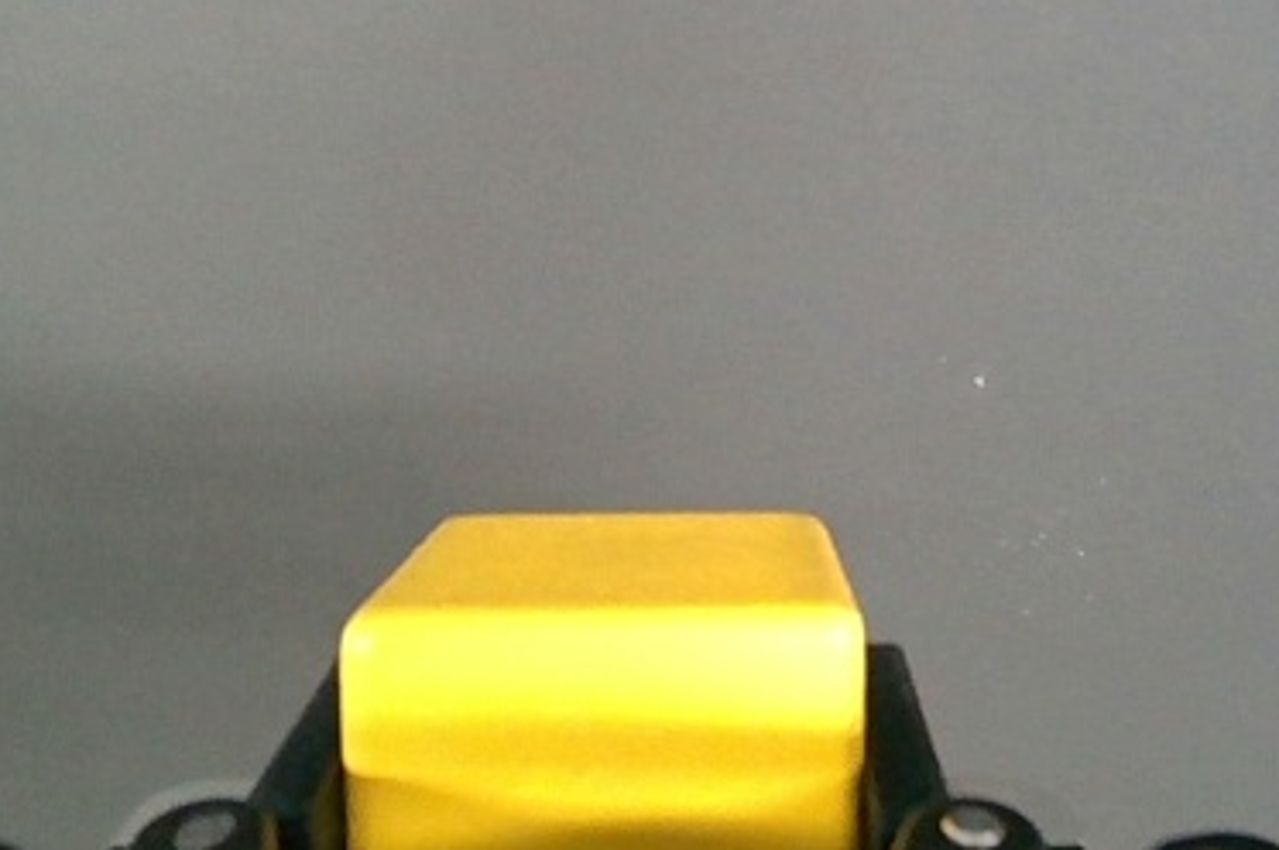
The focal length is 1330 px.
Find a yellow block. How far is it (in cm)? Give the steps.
Location: (598, 704)
Opposite edges: (348, 796), (855, 796)
Span in the image = 855 − 348 = 507 px
True span ≈ 4.8 cm
Depth = focal length × true span / span in the image = 1330 × 4.8 / 507 = 12.6 cm
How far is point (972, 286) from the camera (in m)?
0.531
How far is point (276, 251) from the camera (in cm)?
53.5
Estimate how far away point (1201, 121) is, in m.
0.518
